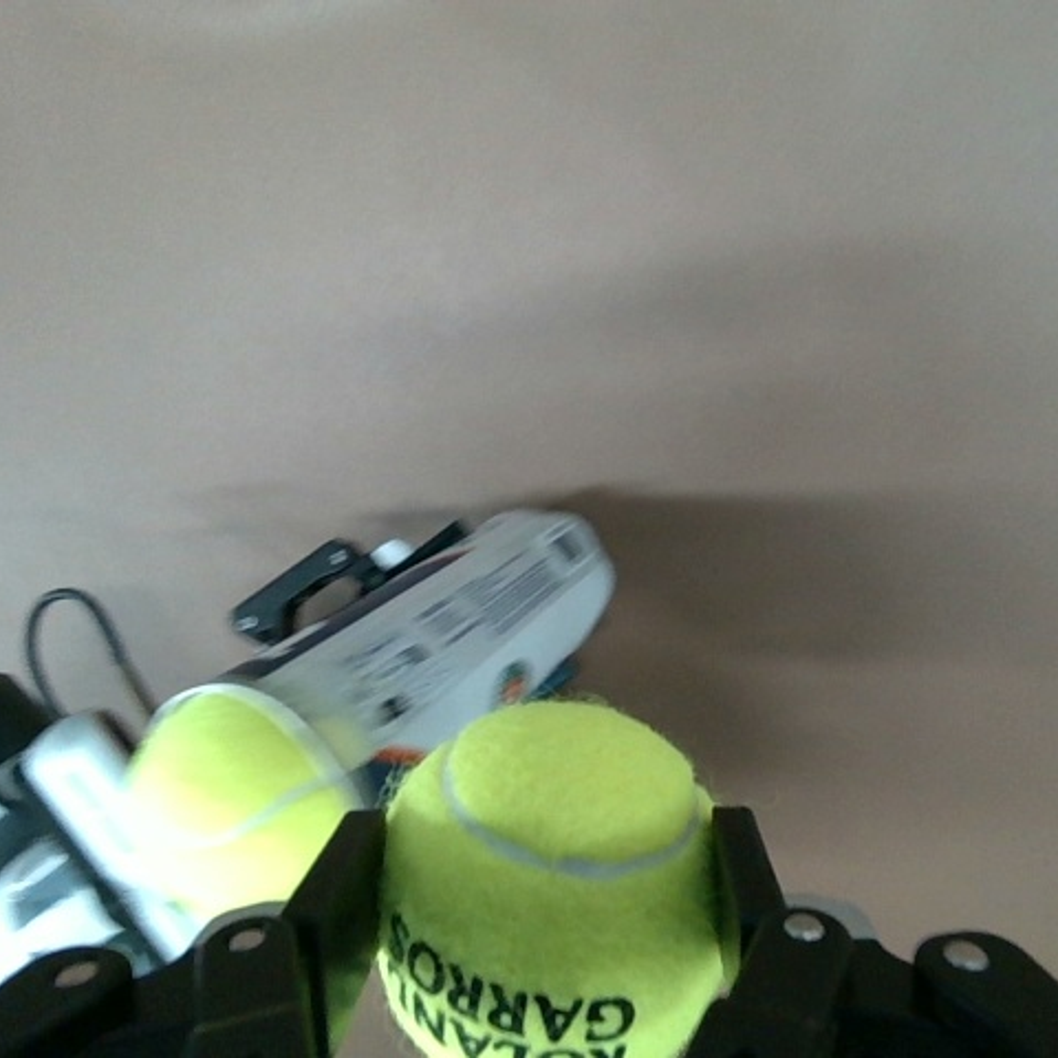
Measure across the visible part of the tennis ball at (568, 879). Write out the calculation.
Real size: about 5.3 cm
Edge pixels: (382, 879), (710, 879)
Size in pixels = 710 - 382 = 328 px
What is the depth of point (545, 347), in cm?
39.8
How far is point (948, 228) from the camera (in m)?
0.318
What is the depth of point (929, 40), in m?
0.301
